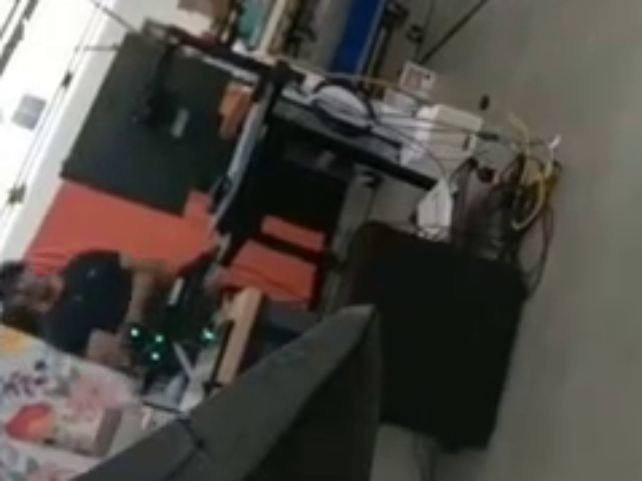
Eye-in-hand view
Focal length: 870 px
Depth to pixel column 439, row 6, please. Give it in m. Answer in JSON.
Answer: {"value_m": 5.49}
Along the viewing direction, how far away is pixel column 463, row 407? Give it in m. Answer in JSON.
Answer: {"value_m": 2.74}
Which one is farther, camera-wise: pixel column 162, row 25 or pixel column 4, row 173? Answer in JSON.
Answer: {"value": "pixel column 4, row 173"}
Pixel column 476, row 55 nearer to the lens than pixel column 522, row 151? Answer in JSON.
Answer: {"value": false}
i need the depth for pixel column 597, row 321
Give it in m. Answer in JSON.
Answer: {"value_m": 2.34}
